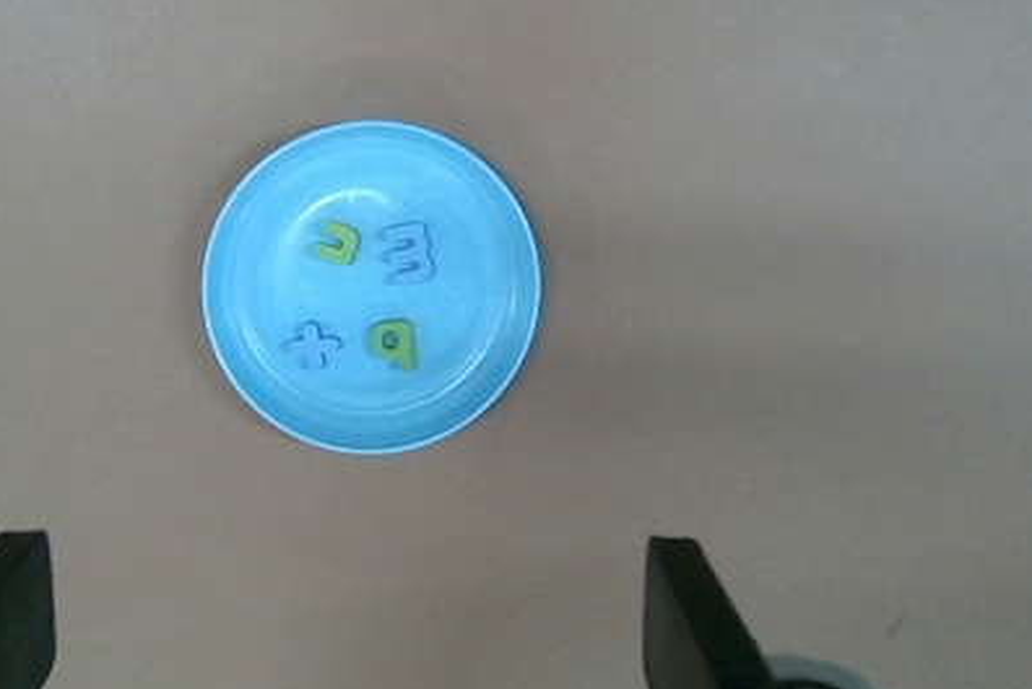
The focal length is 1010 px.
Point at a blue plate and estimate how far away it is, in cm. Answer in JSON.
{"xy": [370, 282], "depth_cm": 61.5}
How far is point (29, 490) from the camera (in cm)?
62.0
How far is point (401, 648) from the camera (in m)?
0.648
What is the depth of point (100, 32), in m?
0.594
